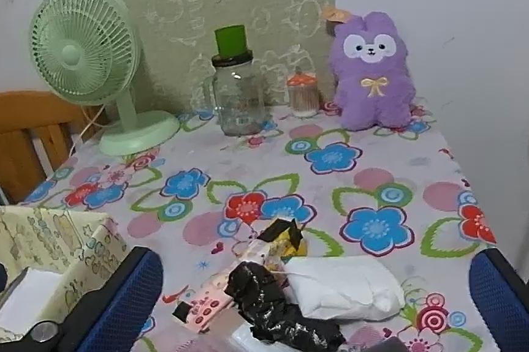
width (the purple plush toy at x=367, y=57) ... 123 mm
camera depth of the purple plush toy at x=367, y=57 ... 616 mm
